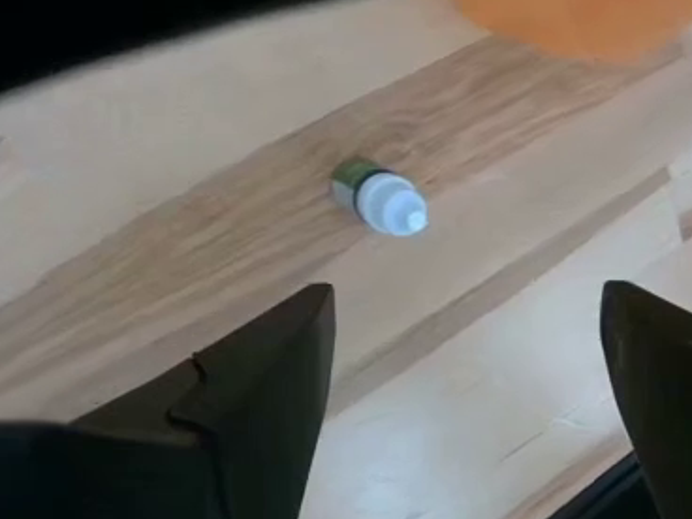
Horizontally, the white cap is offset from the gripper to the left.
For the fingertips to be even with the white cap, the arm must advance 0.073 meters.
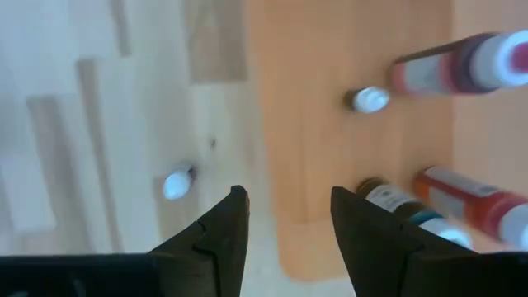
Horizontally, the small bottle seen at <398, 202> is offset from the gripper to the right.
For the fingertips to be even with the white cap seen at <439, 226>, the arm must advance 0.036 meters.
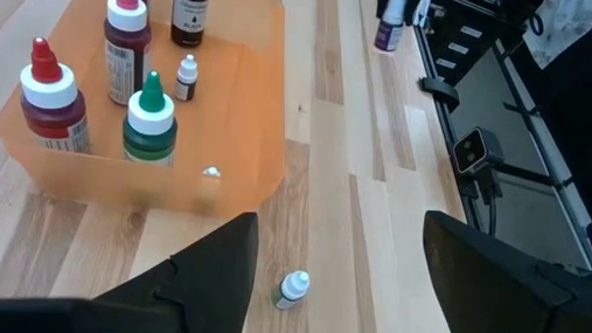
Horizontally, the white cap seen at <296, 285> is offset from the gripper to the left.
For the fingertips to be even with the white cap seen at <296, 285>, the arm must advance 0.126 meters.
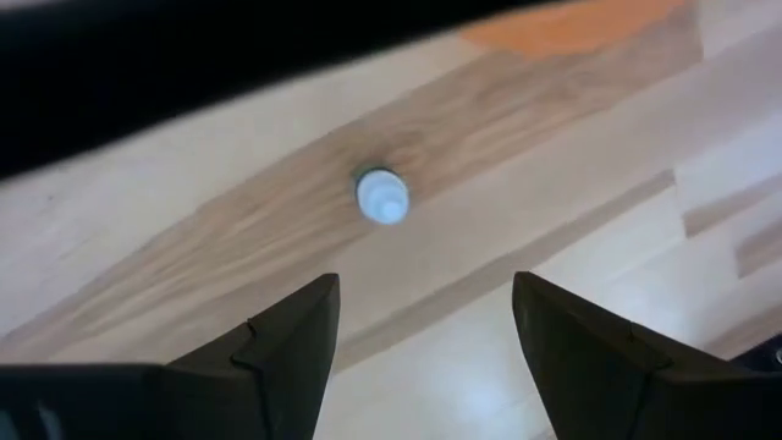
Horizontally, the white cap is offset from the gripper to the left.
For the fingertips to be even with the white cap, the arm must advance 0.038 meters.
